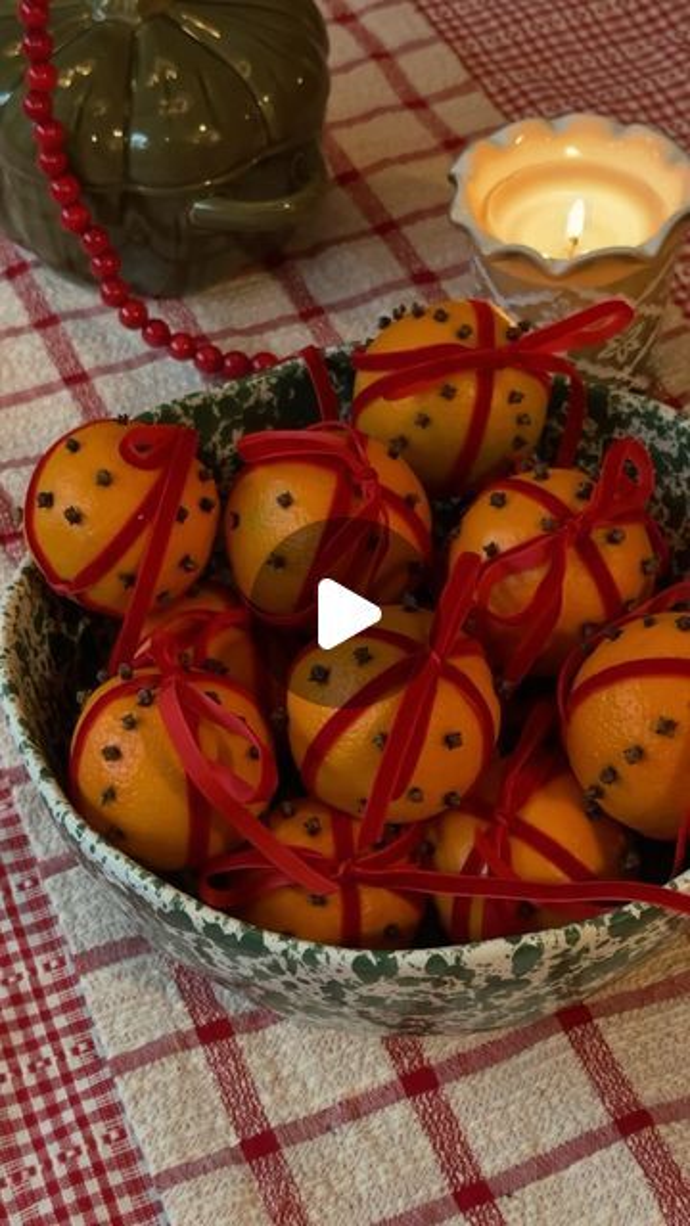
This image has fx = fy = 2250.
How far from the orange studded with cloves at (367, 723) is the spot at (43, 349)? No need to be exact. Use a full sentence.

The real-world distance between the spot at (43, 349) and the orange studded with cloves at (367, 723) is approximately 15 inches.

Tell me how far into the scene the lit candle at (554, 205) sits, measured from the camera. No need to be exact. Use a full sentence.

In this image, the depth of the lit candle at (554, 205) is roughly 39 inches.

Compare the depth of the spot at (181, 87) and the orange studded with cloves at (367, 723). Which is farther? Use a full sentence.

From the camera's viewpoint, the farther of the spot at (181, 87) and the orange studded with cloves at (367, 723) is the spot at (181, 87).

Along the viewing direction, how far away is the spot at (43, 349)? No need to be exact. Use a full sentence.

Relative to the camera, the spot at (43, 349) sits at a depth of 40 inches.

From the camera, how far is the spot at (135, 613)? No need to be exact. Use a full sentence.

The distance between the lens and the spot at (135, 613) is 30 inches.

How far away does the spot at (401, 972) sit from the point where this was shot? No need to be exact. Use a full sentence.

From where the picture was taken, the spot at (401, 972) is about 27 inches away.

